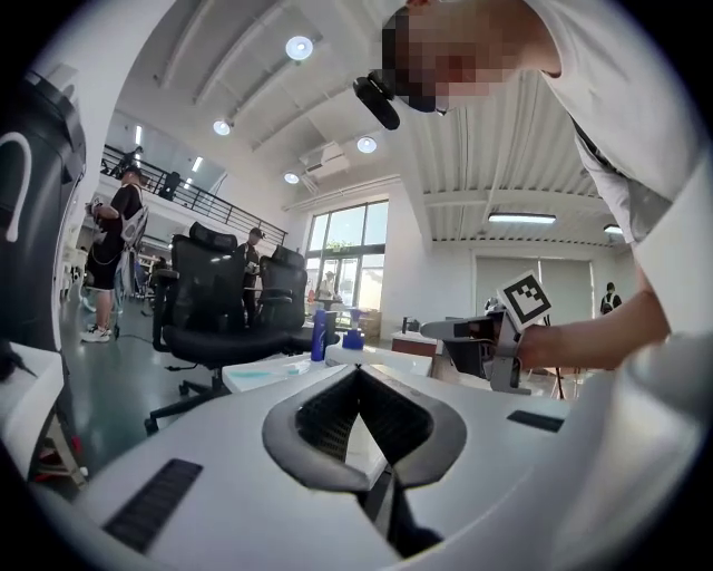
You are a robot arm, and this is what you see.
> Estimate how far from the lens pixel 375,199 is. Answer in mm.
5250 millimeters
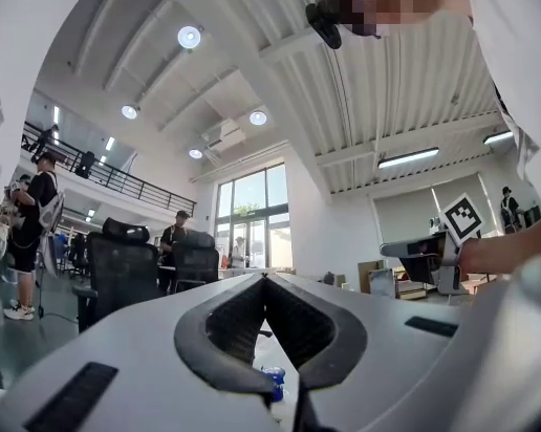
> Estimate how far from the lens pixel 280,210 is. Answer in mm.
5156 millimeters
